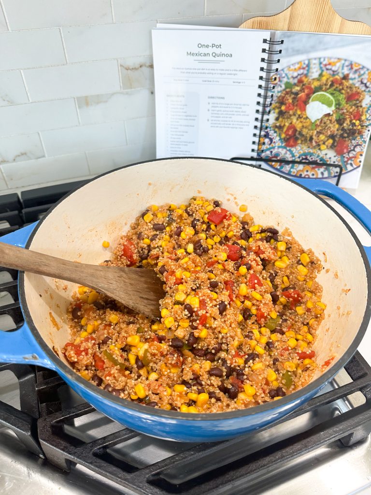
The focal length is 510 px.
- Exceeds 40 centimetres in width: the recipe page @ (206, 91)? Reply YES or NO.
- NO
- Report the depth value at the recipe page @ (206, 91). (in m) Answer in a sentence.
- In this image, the depth of the recipe page @ (206, 91) is roughly 0.788 metres.
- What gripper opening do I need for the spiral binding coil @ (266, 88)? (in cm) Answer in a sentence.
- In reality, the spiral binding coil @ (266, 88) is 2.3 centimetres wide.
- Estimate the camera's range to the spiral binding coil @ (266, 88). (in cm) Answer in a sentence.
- The spiral binding coil @ (266, 88) is at a depth of 78.0 centimetres.
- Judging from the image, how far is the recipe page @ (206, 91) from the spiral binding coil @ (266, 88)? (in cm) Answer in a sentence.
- distance from the recipe page @ (206, 91) to the spiral binding coil @ (266, 88) is roughly 9.0 centimetres
